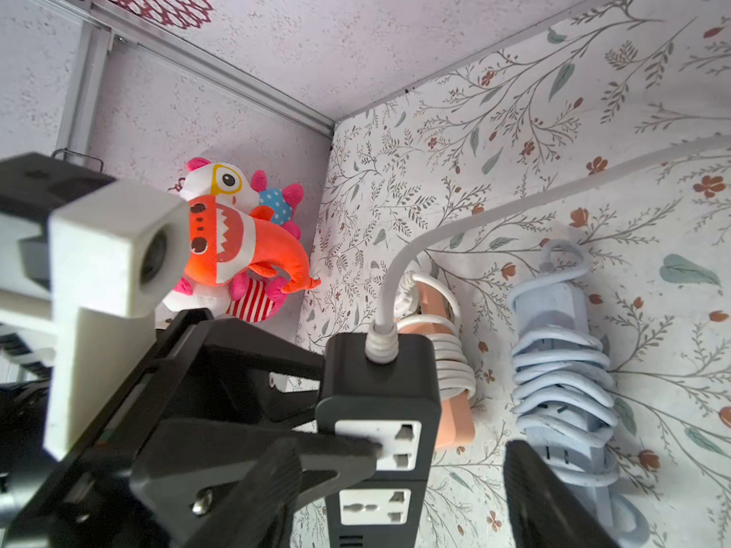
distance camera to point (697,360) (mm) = 187
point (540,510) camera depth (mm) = 70
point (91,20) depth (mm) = 516
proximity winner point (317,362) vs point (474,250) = point (317,362)
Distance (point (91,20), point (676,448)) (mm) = 806
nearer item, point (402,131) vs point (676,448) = point (676,448)
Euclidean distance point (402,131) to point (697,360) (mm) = 417
